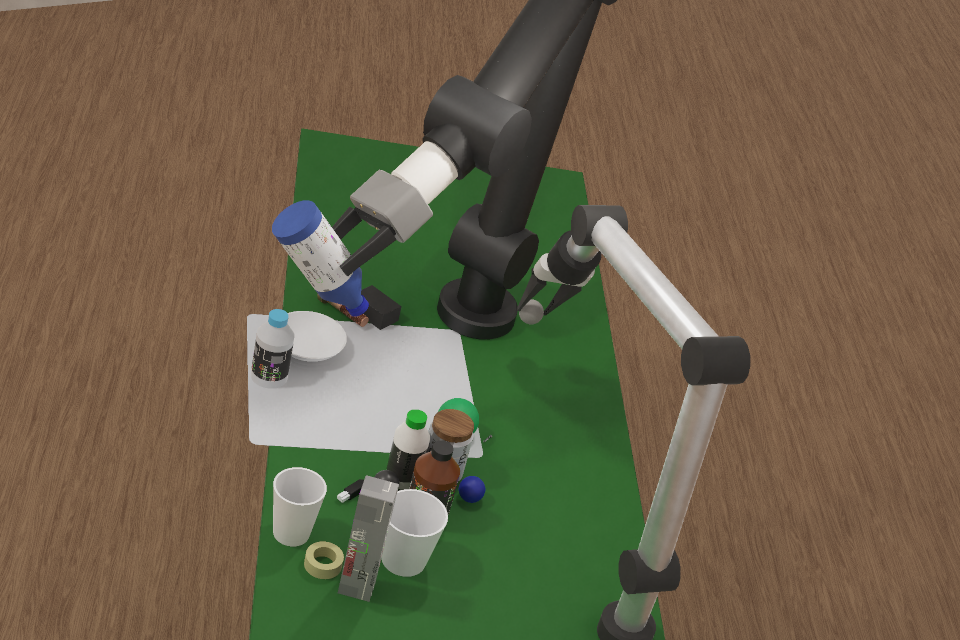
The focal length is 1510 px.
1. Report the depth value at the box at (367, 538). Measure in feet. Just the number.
6.5
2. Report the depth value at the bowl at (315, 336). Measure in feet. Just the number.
8.2
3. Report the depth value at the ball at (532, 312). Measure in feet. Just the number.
7.9
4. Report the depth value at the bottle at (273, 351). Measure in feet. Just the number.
7.6
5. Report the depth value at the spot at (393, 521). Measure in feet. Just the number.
7.0
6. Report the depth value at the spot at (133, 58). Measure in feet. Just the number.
15.4
